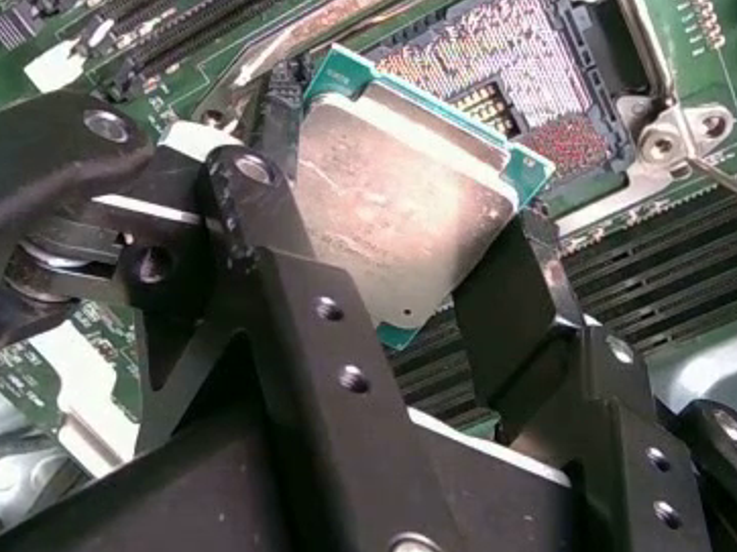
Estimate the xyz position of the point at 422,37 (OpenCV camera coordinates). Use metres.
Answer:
(0.011, -0.048, 0.161)

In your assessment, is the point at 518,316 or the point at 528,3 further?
the point at 528,3

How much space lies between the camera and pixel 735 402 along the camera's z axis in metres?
0.207

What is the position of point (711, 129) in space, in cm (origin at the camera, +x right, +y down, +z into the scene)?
(7.6, -3.2, 17.8)

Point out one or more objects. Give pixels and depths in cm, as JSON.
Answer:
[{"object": "cpu", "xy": [395, 176], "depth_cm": 13.9}]

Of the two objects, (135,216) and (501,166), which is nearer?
(135,216)

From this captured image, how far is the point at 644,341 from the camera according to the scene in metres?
0.212

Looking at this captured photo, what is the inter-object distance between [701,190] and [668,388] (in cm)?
5.7

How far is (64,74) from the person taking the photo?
0.483ft

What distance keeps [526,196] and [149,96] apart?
0.268ft

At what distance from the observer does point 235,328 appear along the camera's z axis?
93 millimetres

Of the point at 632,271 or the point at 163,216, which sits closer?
the point at 163,216

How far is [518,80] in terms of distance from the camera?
167 millimetres

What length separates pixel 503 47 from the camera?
16.3 cm

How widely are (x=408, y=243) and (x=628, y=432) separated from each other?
0.058 m

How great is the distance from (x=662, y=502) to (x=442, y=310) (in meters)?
0.112

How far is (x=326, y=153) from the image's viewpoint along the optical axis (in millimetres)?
137

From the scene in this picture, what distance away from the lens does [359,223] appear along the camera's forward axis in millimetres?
145
